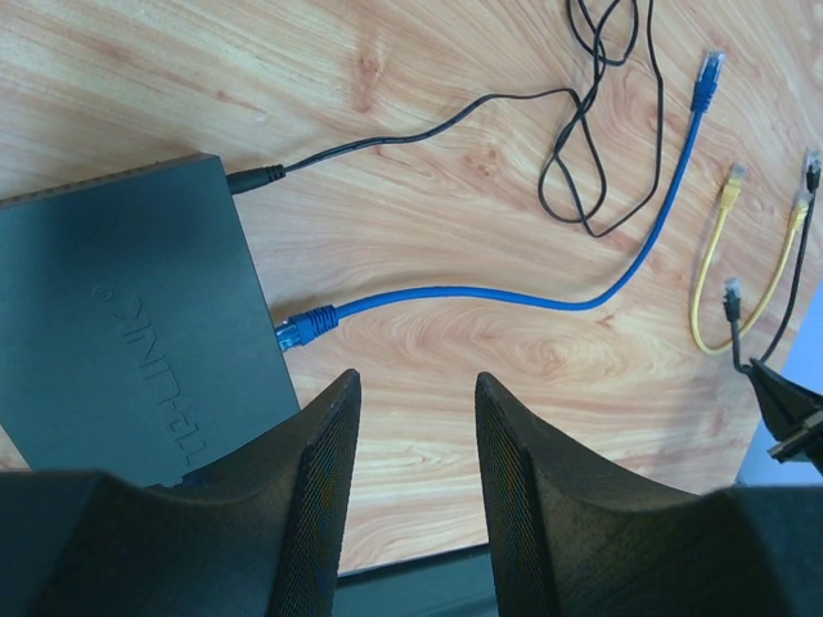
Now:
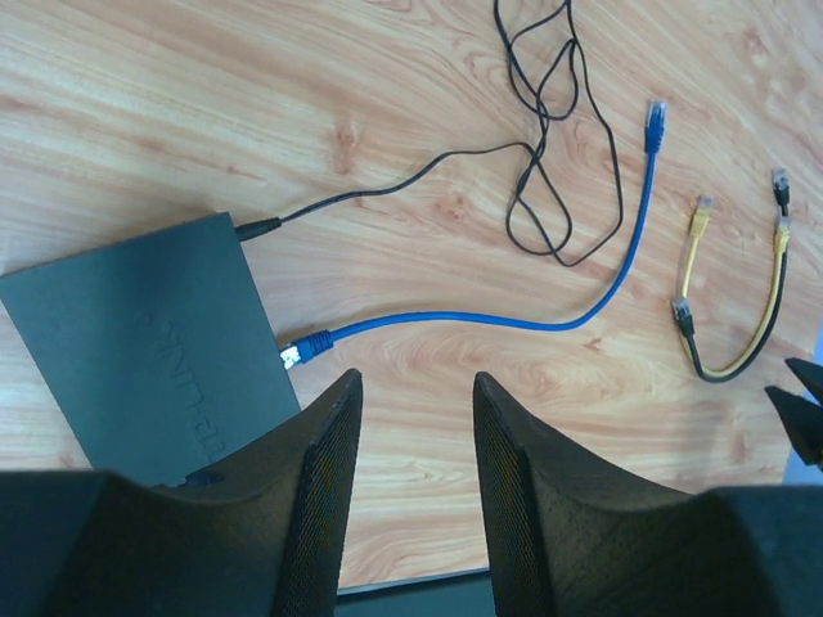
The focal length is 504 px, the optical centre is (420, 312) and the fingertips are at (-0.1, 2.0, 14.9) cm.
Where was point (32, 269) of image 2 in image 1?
out of view
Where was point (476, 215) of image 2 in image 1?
[508, 172]
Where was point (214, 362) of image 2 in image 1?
[195, 348]
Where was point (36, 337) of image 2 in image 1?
out of view
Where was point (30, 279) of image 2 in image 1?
out of view
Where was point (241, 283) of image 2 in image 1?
[232, 250]
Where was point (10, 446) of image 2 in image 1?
out of view
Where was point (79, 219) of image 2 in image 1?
[8, 150]
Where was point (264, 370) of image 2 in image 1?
[256, 357]
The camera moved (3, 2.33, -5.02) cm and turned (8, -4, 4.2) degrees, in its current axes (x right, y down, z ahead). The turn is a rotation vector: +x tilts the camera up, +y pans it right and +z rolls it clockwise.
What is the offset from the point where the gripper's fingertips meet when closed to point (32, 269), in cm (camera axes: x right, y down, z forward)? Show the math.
In image 1: out of view, so can't triangulate
Estimated depth ≈ 20.6 cm
Right of the camera ≈ -16.1 cm
Down from the camera ≈ -1.8 cm
From the fingertips = (right, down, depth) − fingertips = (-16.1, -1.8, 20.6) − (-0.1, 2.0, 14.9) = (-16.0, -3.8, 5.7) cm
Would the fingertips close on that exact spot? no
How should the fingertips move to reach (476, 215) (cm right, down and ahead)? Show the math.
In image 1: (508, 172)
Lens distortion: small
Without the rotation = (508, 172) rotated by (-8, 4, -4.2) degrees = (534, 237)
Disparity in x = 534 − 476 = 58 px
Pixels from centre = 534 − 420 = 114 px
Depth = (focal length × move right − pixels from centre × move ahead) / disparity = (504 × 3 − 114 × (-5.02)) / 58 = (1512 − (-572.28)) / 58 = 2084.28 / 58 = 35.9 cm
Right of the camera = (x − centre x) × depth / focal length = (476 − 420) × 35.9 / 504 = 4.0 cm
Down from the camera = (y − centre y) × depth / focal length = (215 − 312) × 35.9 / 504 = -6.9 cm
From the fingertips = (right, down, depth) − fingertips = (4.0, -6.9, 35.9) − (-0.1, 2.0, 14.9) = (4.1, -8.9, 21.0) cm
Would the fingertips close on that exact spot? no
